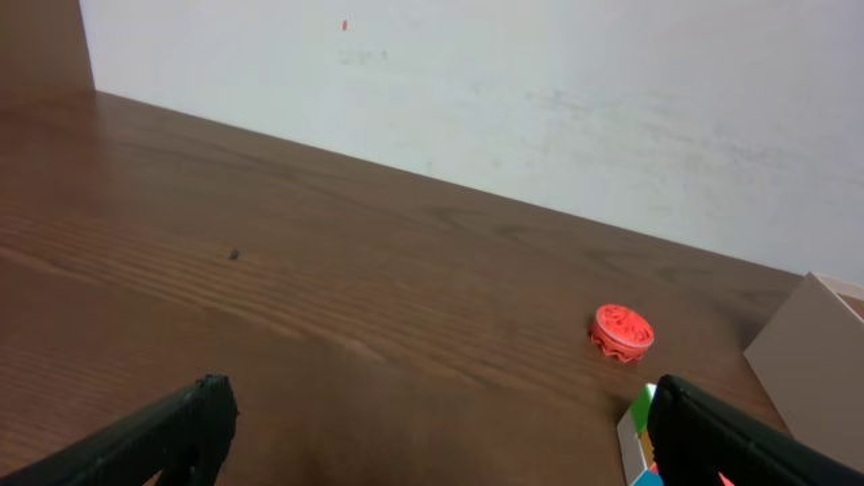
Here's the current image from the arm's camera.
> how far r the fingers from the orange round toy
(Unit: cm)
About 32.7 cm.
